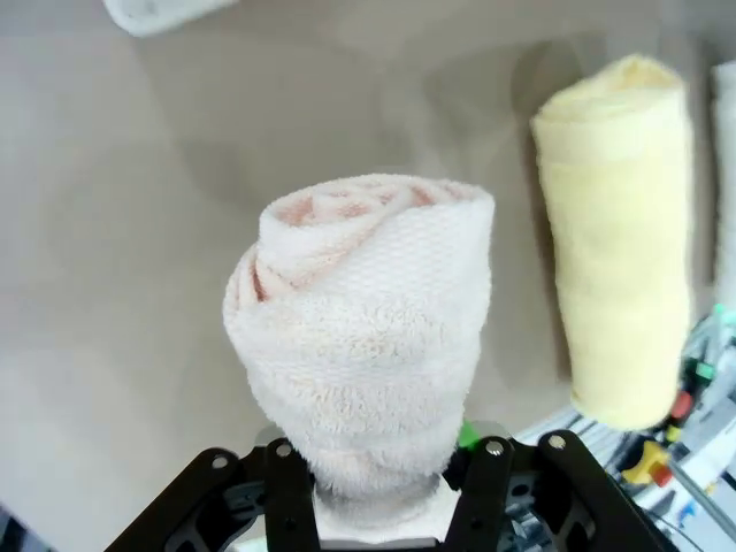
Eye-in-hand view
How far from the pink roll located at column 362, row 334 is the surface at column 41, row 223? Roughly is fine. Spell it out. Eighteen centimetres.
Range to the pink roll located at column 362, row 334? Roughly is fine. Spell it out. Eight centimetres.
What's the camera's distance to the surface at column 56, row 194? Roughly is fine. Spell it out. Fifteen centimetres.
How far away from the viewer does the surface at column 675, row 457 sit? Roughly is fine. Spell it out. Sixty-nine centimetres.
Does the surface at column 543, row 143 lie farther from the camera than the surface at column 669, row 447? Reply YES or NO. NO.
